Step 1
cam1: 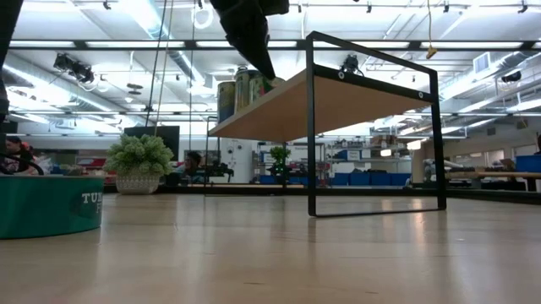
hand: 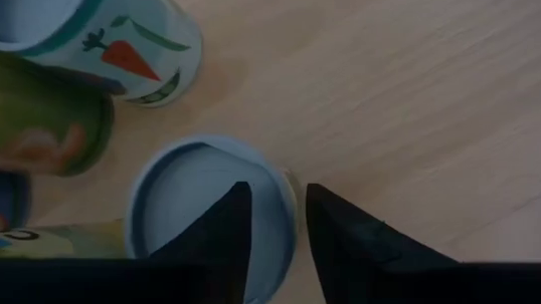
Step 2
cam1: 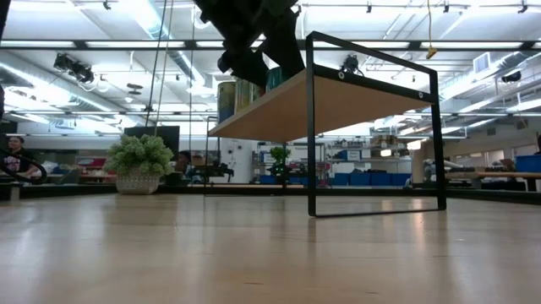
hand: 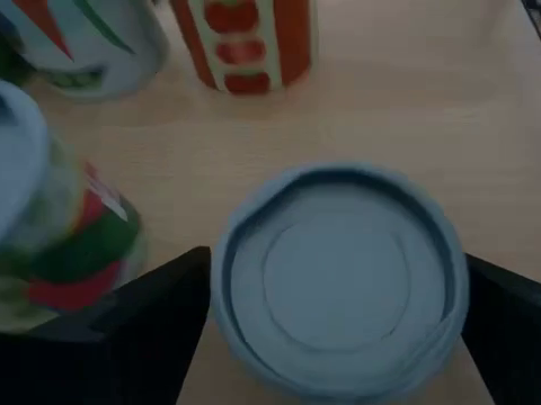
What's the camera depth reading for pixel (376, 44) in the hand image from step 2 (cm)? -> 17.6
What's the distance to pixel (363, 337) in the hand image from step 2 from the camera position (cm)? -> 8.6
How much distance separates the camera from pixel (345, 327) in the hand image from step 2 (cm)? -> 8.8
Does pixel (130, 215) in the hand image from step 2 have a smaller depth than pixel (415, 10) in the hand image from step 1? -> yes
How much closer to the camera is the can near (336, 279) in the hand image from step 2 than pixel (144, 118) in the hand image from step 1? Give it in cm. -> 9.8
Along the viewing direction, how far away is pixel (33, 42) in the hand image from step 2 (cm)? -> 15.2
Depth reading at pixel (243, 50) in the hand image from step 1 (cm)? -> 18.1
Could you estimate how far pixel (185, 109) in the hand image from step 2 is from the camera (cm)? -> 17.0
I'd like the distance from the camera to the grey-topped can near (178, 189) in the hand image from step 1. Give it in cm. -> 12.4
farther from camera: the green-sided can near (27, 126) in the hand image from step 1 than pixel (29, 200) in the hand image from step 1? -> no
